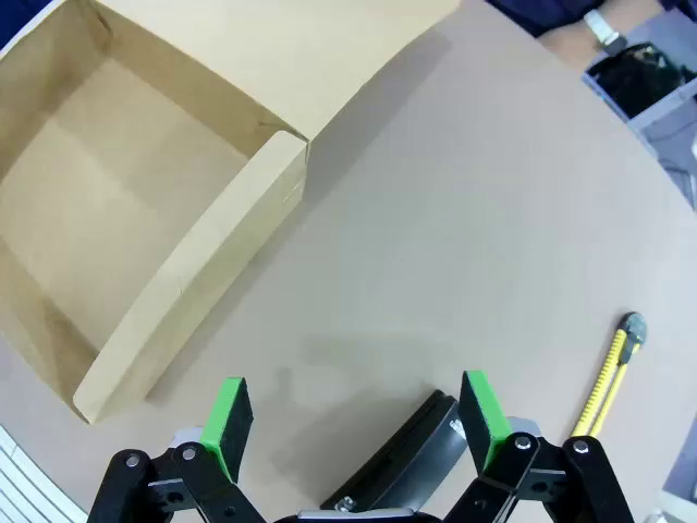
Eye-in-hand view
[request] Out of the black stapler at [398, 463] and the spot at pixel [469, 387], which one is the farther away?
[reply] The black stapler at [398, 463].
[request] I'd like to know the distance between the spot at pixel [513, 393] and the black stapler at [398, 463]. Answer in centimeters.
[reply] 11.1 centimeters.
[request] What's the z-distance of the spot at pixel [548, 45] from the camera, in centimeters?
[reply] 36.8 centimeters.
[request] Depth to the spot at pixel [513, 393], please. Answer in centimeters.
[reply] 27.3 centimeters.
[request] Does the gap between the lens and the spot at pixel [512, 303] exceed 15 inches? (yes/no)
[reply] No.
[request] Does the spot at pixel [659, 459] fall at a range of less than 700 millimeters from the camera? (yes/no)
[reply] Yes.
